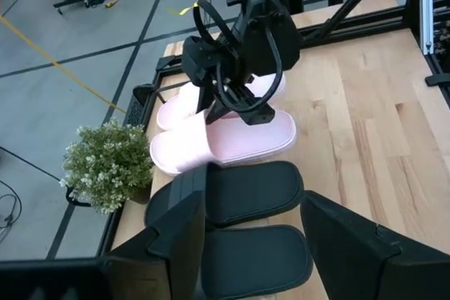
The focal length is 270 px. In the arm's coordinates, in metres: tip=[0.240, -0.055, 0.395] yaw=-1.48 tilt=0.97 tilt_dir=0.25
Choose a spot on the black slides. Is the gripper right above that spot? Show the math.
Black slides: pixel (251, 196)
Where the gripper would land: (288, 287)
Offset right in the image ≈ -0.037 m
Offset up in the image ≈ 0.117 m
Image right, in the arm's axes = (cos(yaw), sin(yaw)) = (cos(-1.48), sin(-1.48)) = (0.091, -0.996)
Image up, in the arm's axes = (-sin(yaw), cos(yaw)) = (0.996, 0.091)
Move = offset right × image right + offset up × image up = -0.037 × (0.091, -0.996) + 0.117 × (0.996, 0.091) = (0.113, 0.047) m
Goal = tip + move = (0.240, -0.055) + (0.113, 0.047) = (0.353, -0.008) m
Distance to move = √(0.113² + 0.047²) = 0.122 m
Lined up (within 0.02 m)? 0.122 ≥ 0.02, so no
